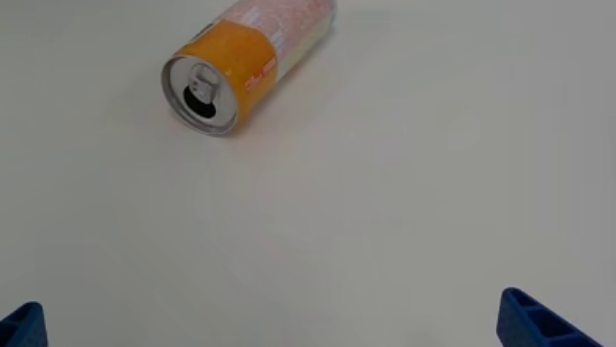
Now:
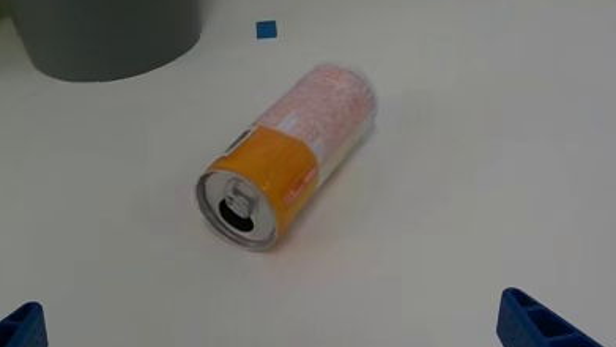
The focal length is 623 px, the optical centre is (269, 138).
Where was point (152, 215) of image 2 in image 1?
[119, 106]
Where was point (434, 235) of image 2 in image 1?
[385, 123]
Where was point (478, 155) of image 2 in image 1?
[430, 56]
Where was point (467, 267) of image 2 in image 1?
[414, 149]
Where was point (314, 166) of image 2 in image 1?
[273, 56]
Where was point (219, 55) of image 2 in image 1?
out of view
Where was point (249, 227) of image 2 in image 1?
[212, 113]
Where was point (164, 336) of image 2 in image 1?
[131, 207]
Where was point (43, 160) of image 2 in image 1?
[13, 59]
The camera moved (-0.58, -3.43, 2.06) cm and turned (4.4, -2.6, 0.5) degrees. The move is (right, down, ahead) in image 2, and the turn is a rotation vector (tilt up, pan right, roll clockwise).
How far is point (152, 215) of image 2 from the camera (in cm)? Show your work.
In image 1: (119, 106)
Lens distortion: small
With the camera's turn undone = (119, 106) rotated by (-4.4, 2.6, -0.5) degrees = (149, 155)
Parallax in y = 155 - 215 = -60 px
Pixels from centre = 155 - 138 = 17 px
Depth = (focal length * move down - pixels from centre * move ahead) / parallax = (623 * (-3.43) - 17 * 2.06) / (-60) = (-2136.89 - 35.02) / (-60) = -2171.91 / (-60) = 36.2 cm
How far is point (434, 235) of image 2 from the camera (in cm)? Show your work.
In image 1: (385, 123)
Lens distortion: small
With the camera's turn undone = (385, 123) rotated by (-4.4, 2.6, -0.5) degrees = (415, 170)
Parallax in y = 170 - 235 = -65 px
Pixels from centre = 170 - 138 = 32 px
Depth = (focal length * move down - pixels from centre * move ahead) / parallax = (623 * (-3.43) - 32 * 2.06) / (-65) = (-2136.89 - 65.92) / (-65) = -2202.81 / (-65) = 33.9 cm
